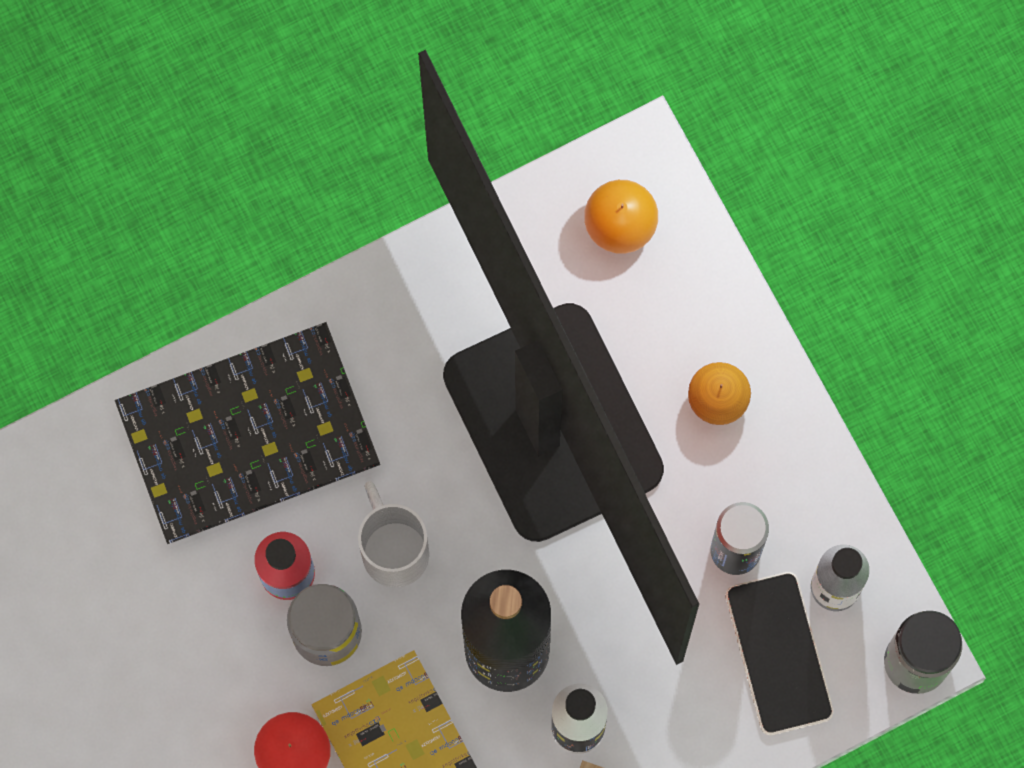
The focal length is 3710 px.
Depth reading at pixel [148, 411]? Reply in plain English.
Pixel [148, 411] sits about 12.7 feet away.
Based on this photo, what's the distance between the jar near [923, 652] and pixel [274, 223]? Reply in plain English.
Roughly 4.0 feet.
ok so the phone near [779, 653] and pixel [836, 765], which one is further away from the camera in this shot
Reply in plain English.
Pixel [836, 765] is the more distant one.
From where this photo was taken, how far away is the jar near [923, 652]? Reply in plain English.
Close to 12.1 feet.
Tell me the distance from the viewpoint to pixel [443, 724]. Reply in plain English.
12.5 feet.
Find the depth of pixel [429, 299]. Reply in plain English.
About 12.9 feet.
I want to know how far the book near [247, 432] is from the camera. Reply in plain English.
Its depth is about 12.7 feet.
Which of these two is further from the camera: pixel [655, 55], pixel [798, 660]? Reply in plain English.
The farther one is pixel [655, 55].
